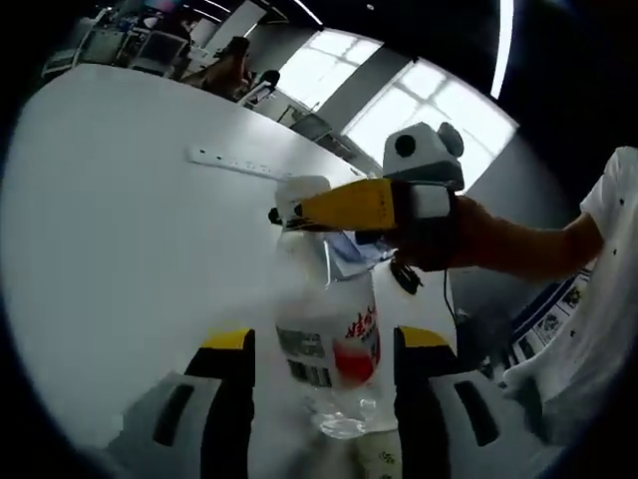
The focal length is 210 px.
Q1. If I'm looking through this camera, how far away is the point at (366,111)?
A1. 2.55 m

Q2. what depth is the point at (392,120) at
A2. 2.39 m

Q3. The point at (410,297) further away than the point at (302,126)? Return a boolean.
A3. False

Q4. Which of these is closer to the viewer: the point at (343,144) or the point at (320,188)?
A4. The point at (320,188)

